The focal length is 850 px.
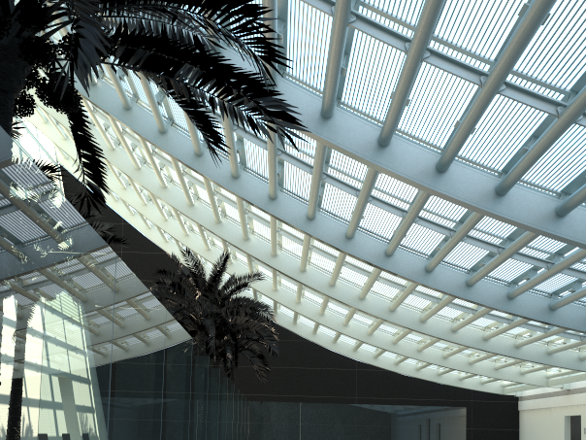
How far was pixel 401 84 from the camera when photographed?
10.9 meters

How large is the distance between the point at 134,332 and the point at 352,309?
2016 centimetres

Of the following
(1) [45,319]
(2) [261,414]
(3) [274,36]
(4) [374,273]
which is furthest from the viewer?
(2) [261,414]

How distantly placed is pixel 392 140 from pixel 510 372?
19.6m

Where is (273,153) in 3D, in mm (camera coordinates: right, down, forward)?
(-369, -1197, 16123)

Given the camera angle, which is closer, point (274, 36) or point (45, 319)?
point (45, 319)

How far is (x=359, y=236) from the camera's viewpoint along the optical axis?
62.1 ft

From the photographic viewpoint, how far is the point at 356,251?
61.9 feet

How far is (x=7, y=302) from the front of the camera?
3.85 m

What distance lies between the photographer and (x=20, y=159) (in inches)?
161

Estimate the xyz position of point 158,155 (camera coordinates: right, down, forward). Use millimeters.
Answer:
(-3505, -1627, 22625)

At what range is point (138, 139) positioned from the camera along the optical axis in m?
22.7

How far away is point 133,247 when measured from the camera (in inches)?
1494

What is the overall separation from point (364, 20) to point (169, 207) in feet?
62.4

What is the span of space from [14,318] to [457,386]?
3396cm

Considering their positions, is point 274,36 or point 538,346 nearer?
point 274,36

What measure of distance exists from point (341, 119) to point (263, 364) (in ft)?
73.0

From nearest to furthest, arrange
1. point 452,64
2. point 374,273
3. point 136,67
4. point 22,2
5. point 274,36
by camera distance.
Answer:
point 22,2, point 136,67, point 452,64, point 274,36, point 374,273

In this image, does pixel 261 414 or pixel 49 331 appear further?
pixel 261 414

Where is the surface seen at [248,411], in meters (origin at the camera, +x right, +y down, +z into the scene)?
(-1.85, 7.95, 34.65)

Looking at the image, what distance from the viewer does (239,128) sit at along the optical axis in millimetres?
16414

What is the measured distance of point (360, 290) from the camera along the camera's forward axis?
24804 millimetres

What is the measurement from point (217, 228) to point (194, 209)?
2.96 ft
